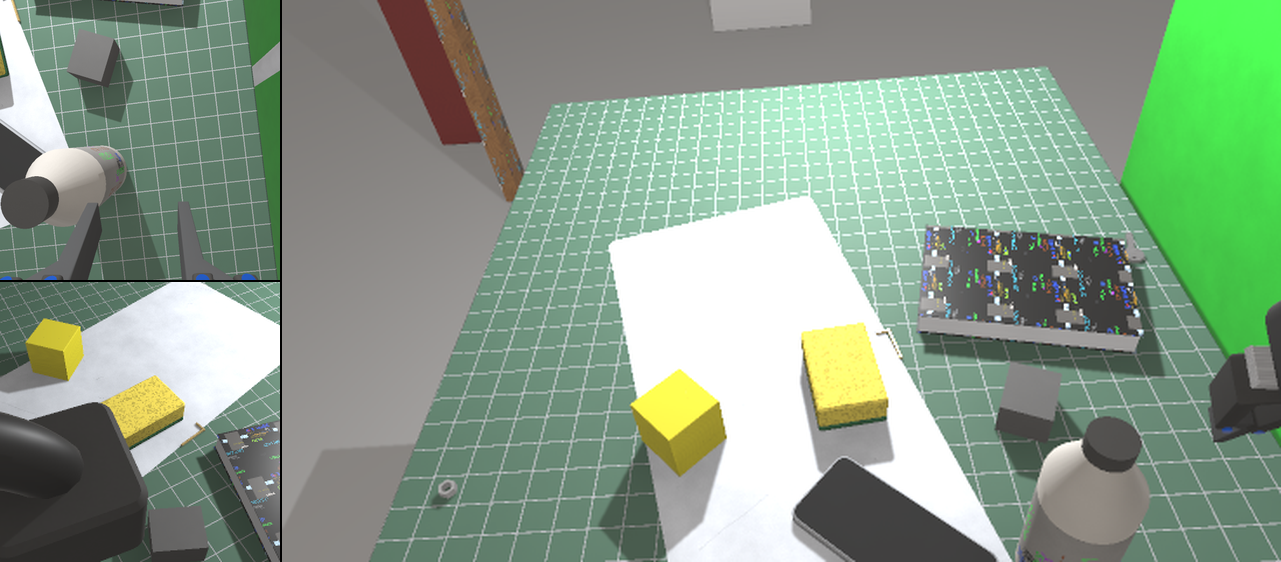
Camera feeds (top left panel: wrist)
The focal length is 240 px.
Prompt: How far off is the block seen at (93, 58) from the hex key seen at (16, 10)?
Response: They're about 136 mm apart.

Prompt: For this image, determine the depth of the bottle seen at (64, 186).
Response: About 170 mm.

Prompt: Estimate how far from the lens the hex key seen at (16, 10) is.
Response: About 323 mm from the camera.

